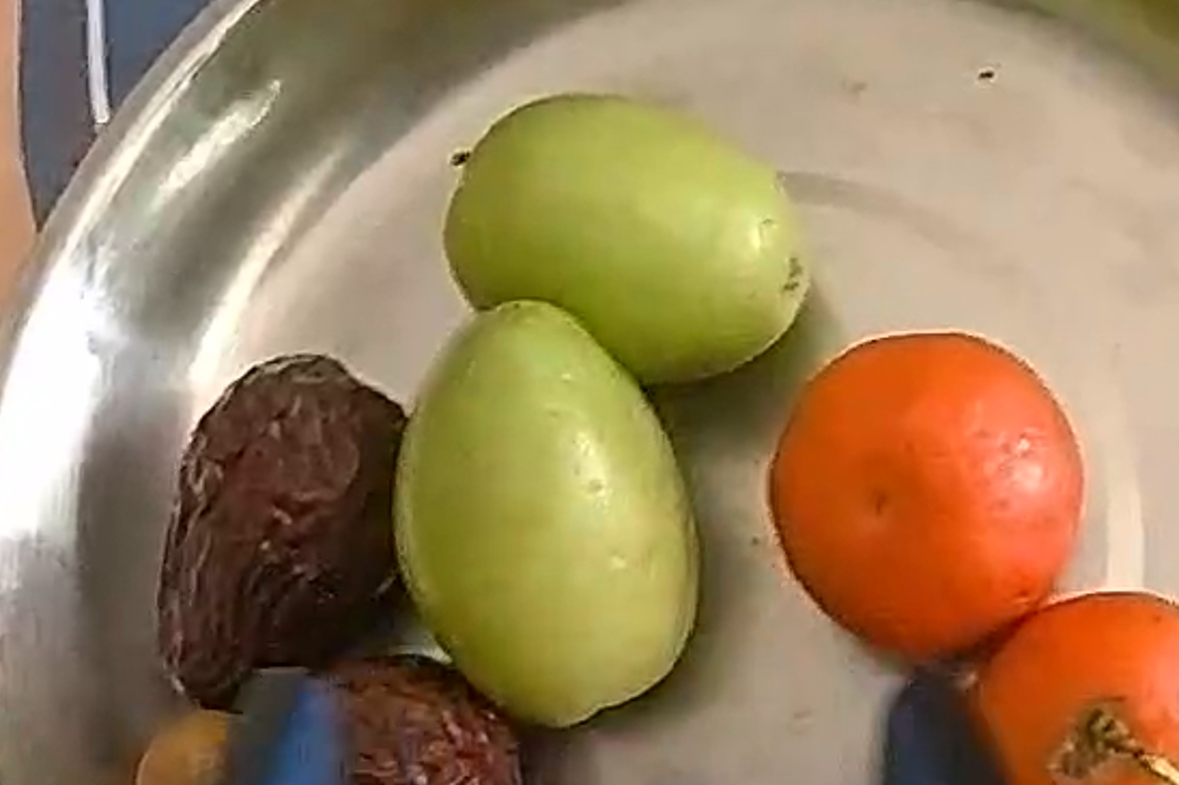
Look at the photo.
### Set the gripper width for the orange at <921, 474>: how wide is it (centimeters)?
3.7 cm

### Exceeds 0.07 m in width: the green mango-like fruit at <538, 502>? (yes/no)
No

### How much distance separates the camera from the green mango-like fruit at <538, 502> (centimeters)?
15.2 cm

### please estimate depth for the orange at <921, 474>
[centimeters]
14.6 cm

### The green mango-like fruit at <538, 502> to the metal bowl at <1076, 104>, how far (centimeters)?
10.3 cm

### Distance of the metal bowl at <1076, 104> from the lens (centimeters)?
18.7 cm

